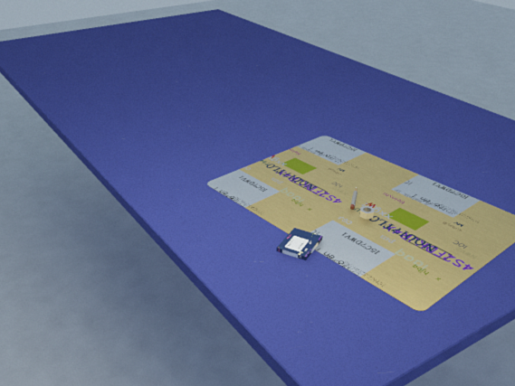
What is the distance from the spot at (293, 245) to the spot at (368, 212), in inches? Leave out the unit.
7.3
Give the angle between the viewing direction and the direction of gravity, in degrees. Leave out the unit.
60
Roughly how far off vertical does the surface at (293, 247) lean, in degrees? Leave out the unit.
89
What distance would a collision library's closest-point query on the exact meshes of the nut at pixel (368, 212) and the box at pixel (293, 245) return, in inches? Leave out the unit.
4.5
